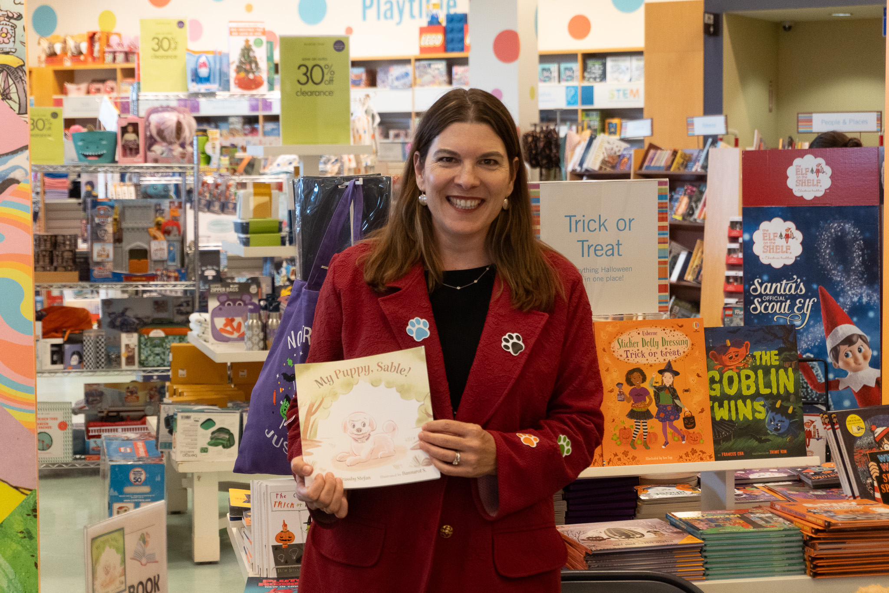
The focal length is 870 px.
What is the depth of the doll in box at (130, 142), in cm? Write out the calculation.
Edges: (130, 116), (130, 163)
Real size ~ 31.3 cm
Apparent size = 163 - 116 = 47 px
Depth = focal length * real size / apparent size = 870 * 31.3 / 47 = 579.4 cm
